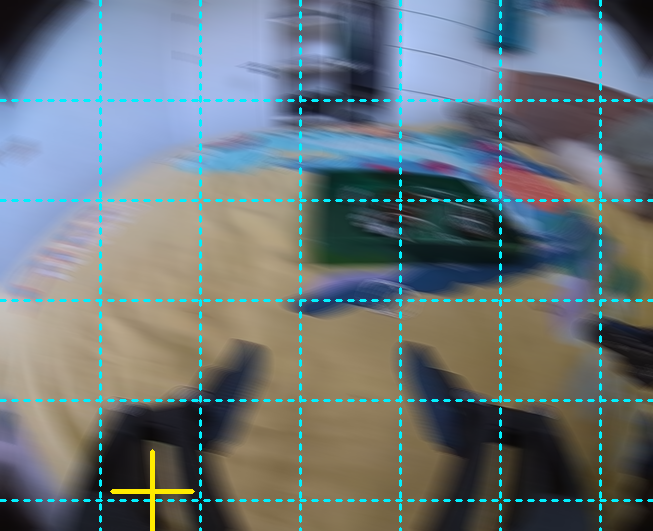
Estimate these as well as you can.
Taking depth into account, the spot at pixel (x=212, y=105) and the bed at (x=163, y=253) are 2310 millimeters apart.
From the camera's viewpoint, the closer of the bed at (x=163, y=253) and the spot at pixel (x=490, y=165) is the bed at (x=163, y=253).
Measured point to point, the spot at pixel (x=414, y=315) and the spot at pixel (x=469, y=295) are 76 millimeters apart.
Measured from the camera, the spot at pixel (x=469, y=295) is 245 millimeters away.
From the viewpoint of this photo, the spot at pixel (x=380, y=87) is 1217 millimeters away.
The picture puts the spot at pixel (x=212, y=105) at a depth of 1741 millimeters.
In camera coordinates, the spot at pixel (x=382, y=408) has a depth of 166 millimeters.
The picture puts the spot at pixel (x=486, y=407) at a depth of 63 millimeters.
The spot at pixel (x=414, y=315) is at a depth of 227 millimeters.
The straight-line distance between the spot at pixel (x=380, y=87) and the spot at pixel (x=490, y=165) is 1083 millimeters.
